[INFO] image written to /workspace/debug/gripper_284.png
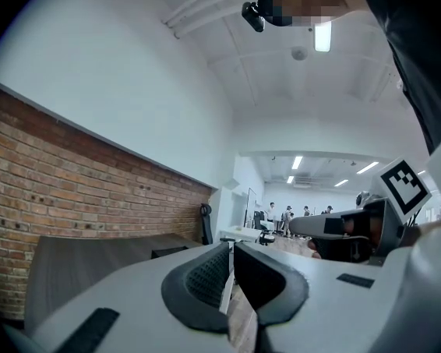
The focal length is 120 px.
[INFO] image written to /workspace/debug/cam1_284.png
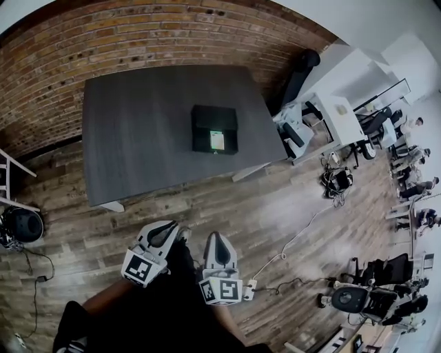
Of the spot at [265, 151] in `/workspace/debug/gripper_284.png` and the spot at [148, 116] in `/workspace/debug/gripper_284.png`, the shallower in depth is the spot at [148, 116] in `/workspace/debug/gripper_284.png`.
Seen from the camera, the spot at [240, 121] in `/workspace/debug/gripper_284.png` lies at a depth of 216 centimeters.
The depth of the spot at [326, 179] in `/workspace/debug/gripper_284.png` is 442 centimeters.
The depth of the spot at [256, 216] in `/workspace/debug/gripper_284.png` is 297 centimeters.
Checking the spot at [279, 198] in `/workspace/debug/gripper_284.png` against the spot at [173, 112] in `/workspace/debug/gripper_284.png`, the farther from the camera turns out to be the spot at [279, 198] in `/workspace/debug/gripper_284.png`.
